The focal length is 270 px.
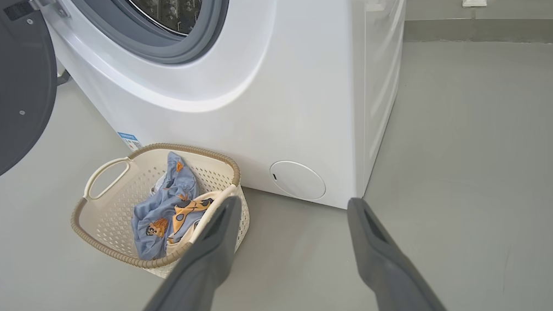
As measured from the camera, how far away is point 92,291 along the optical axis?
491 millimetres

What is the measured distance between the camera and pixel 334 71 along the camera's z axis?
0.29 m

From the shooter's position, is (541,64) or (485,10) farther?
(485,10)

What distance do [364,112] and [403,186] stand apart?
224 millimetres

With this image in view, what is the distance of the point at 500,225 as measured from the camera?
0.40 metres

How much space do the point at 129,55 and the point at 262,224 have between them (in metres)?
0.37

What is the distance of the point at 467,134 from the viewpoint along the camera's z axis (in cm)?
55.5

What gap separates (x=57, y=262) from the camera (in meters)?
0.56

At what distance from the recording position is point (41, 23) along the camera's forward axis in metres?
0.43

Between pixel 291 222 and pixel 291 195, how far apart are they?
0.162ft

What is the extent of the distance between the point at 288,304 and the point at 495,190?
39.8 cm

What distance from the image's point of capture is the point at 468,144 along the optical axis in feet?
1.76

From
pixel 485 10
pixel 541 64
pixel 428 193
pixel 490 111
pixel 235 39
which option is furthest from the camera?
pixel 485 10

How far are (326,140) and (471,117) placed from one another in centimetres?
43.5

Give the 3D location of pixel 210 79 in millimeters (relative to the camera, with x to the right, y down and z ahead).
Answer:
(-97, -113, 408)

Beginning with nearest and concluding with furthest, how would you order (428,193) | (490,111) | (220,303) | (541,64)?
1. (220,303)
2. (428,193)
3. (490,111)
4. (541,64)

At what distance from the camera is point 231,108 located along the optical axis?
0.41 meters

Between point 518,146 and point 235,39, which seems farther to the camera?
point 518,146

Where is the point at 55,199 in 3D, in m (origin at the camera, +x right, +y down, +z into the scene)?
(-0.590, 0.116, 0.728)

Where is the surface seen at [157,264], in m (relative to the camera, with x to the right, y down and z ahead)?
(-0.151, 0.138, 0.347)

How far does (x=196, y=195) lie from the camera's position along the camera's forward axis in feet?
1.79

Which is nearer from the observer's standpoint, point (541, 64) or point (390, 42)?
point (390, 42)

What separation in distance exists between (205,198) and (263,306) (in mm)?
204
